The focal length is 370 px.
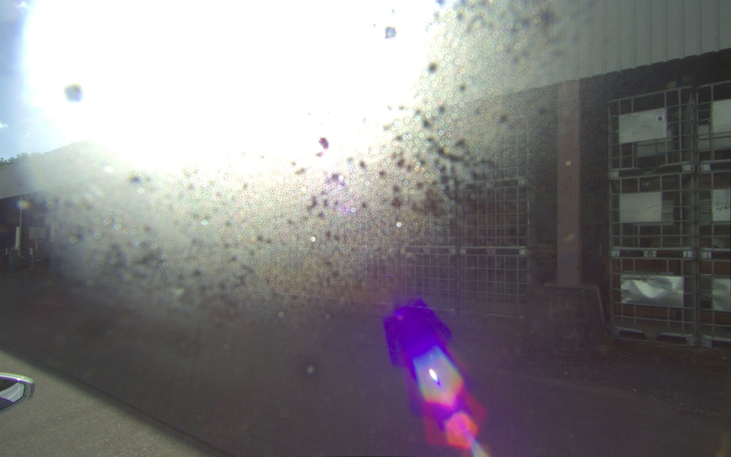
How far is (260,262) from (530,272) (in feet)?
21.2

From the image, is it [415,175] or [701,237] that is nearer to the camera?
[701,237]

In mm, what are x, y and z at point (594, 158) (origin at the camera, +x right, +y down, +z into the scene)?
(8765, -2829, 14354)

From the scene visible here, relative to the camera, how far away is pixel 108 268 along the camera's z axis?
53.7 feet

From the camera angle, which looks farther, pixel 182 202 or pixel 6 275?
pixel 182 202

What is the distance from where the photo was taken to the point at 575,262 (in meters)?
5.84

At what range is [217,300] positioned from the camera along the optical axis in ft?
30.7

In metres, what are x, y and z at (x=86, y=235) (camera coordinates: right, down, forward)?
(-17.68, 0.02, 23.63)

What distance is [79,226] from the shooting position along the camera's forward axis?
23.3 meters

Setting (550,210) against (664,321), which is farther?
(550,210)

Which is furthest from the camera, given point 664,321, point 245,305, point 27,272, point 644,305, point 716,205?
point 27,272

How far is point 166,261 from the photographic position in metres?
14.2

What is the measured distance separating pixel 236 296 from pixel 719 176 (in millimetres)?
9869

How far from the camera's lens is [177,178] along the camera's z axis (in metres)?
22.2

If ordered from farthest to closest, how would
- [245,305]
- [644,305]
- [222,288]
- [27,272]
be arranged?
[27,272] → [222,288] → [245,305] → [644,305]

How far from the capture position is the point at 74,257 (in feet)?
61.7

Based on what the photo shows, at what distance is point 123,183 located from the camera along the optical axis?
24.9 meters

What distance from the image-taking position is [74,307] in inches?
329

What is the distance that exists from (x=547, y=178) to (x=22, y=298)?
19185 millimetres

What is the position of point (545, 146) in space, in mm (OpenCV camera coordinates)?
(6458, -3086, 13445)

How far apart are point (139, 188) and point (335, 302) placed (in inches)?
903

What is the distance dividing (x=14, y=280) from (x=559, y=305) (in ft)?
57.8

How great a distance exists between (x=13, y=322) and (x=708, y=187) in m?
12.2
